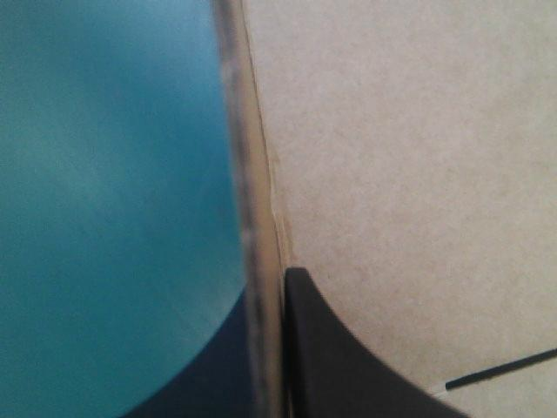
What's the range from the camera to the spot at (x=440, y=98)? I'd say 8.2 inches.
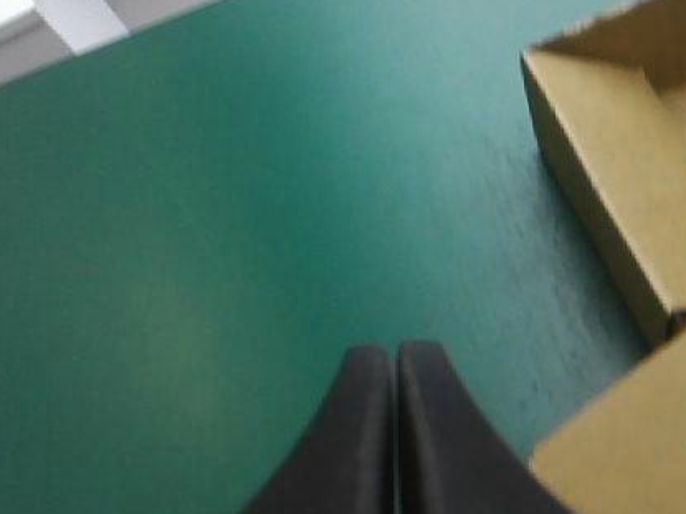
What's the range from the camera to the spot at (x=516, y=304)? I'd say 19.8 inches.
